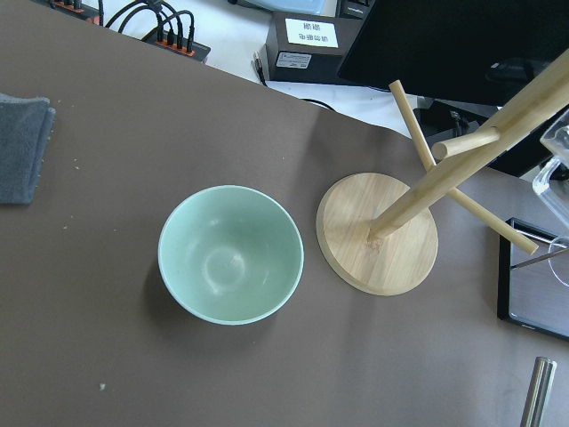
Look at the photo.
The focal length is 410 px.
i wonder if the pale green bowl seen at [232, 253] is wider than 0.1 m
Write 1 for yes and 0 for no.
1
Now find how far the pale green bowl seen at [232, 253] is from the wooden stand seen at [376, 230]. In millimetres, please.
about 162 mm
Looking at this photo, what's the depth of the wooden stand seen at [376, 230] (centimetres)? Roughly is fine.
about 46 cm
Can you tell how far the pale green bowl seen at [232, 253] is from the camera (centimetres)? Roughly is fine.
about 43 cm
